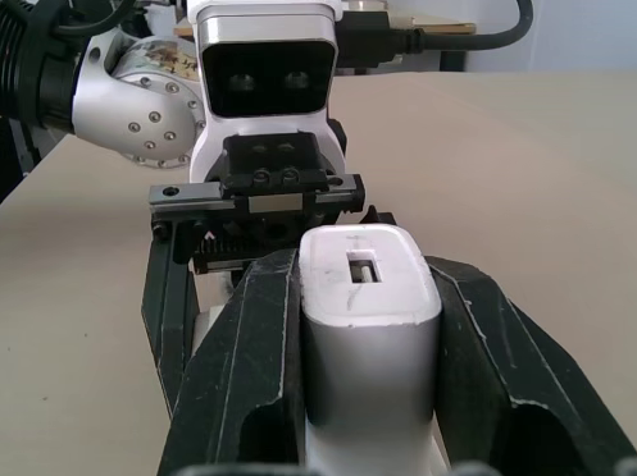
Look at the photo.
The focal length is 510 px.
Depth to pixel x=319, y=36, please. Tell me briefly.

Its depth is about 150mm.

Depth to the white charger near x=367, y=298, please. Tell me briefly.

Its depth is about 79mm.

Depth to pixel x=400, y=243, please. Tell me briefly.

Its depth is about 94mm.

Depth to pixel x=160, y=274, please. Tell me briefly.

Its depth is about 155mm.

